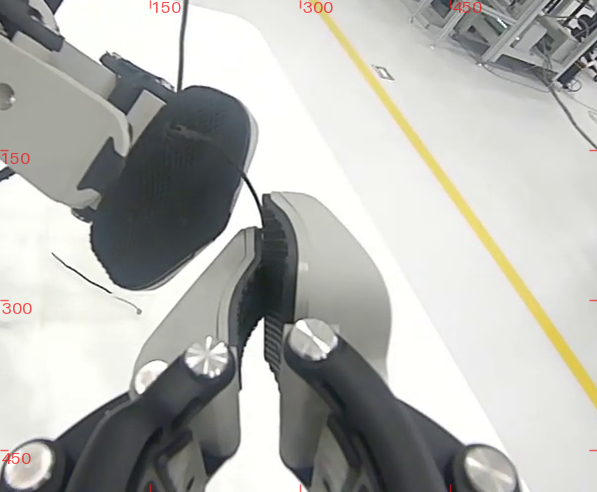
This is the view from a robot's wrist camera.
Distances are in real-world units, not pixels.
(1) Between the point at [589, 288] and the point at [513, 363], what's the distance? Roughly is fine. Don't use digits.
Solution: three feet
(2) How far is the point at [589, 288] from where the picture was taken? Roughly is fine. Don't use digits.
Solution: nine feet
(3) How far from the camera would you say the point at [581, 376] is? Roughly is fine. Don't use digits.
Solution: seven feet
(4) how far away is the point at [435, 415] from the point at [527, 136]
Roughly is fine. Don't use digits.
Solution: twelve feet
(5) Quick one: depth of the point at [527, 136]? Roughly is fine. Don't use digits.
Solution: twelve feet
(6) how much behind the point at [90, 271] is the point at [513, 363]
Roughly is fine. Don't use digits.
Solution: five feet
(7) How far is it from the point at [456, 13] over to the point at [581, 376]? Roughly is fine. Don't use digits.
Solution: ten feet
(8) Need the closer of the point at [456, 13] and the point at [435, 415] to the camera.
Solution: the point at [435, 415]
